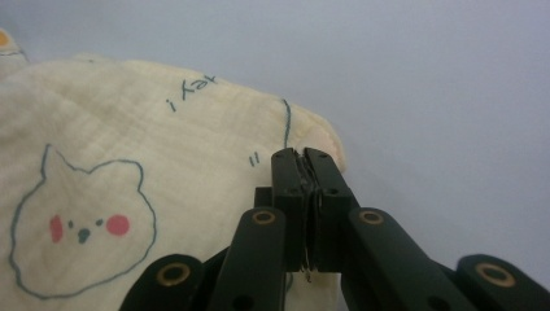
Question: Estimate depth: the spot at (262,125).
Answer: 0.120 m.

Question: Can you tell how far the spot at (308,21) is from the camera?
Answer: 0.159 m.

Question: Given the spot at (228,296) and the spot at (293,101), return the one farther from the camera.
Answer: The spot at (293,101).

Question: How far is the spot at (414,144) from where the picture was taken?
Answer: 0.121 m.

Question: What is the Euclidean distance between the spot at (135,180) and the spot at (293,101)?
Answer: 0.074 m.

Question: Estimate depth: the spot at (370,145).
Answer: 0.123 m.

Question: What's the depth of the spot at (135,180) in this frame?
Answer: 0.114 m.

